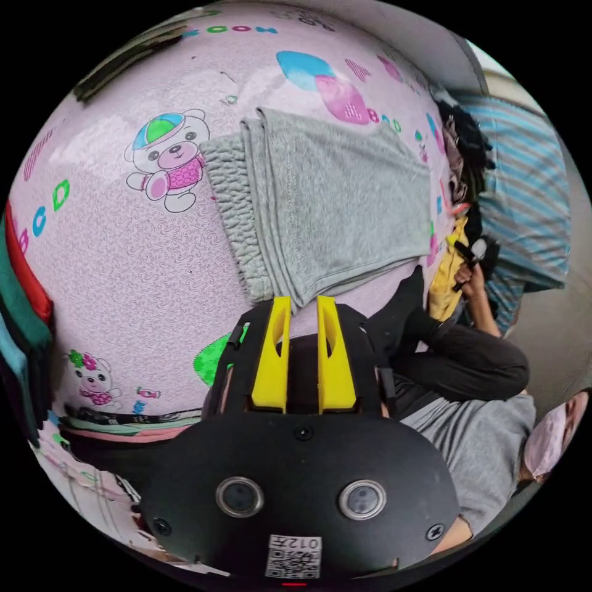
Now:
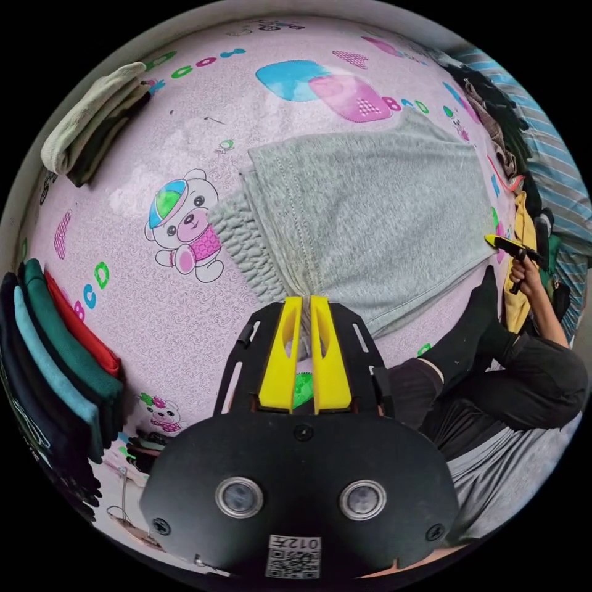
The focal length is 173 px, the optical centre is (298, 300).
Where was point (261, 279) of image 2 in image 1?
[236, 212]
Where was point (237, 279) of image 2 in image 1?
[205, 214]
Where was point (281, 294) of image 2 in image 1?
[250, 231]
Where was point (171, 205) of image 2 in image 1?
[161, 132]
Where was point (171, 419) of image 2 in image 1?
[102, 386]
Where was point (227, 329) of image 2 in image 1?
[183, 266]
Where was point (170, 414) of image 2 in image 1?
[101, 378]
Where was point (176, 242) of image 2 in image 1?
[154, 167]
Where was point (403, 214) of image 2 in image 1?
[353, 198]
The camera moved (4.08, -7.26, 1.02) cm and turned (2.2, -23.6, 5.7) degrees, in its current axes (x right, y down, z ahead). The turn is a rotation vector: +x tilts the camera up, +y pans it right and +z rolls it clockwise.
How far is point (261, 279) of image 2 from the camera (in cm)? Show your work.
Same point in image 1: (236, 212)
Lens distortion: too large to triangulate
Depth ≈ 20.8 cm
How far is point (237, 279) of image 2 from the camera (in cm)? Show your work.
Same point in image 1: (205, 214)
Lens distortion: too large to triangulate
Depth ≈ 24.1 cm
